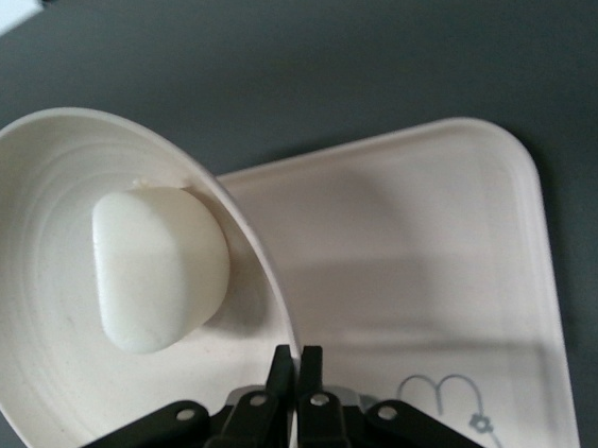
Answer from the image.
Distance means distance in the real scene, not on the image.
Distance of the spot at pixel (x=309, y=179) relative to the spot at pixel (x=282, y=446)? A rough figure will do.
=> 15cm.
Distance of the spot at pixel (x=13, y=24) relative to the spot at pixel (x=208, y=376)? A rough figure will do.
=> 37cm.
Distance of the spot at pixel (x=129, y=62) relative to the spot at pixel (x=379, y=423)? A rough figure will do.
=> 31cm.
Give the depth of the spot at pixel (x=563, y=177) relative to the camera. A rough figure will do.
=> 18cm.
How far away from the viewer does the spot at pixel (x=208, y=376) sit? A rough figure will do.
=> 20cm.
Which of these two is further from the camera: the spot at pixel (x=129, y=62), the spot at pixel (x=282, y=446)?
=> The spot at pixel (x=129, y=62).
